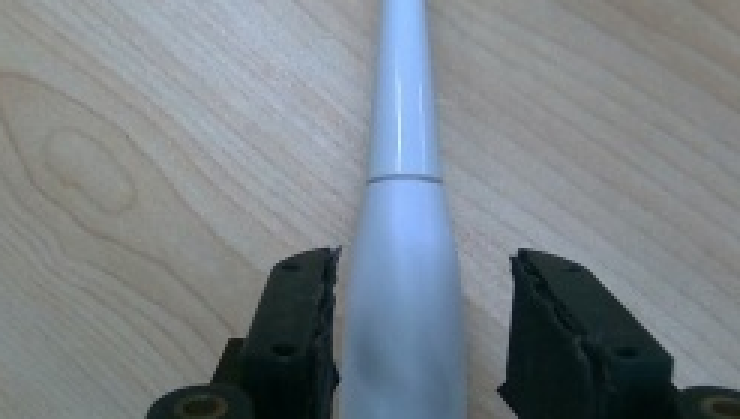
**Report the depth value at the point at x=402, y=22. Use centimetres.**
14.0 cm

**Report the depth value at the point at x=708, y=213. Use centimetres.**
14.2 cm

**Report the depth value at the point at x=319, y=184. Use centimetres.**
14.5 cm

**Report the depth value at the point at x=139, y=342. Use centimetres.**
13.9 cm

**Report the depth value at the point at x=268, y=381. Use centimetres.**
7.1 cm

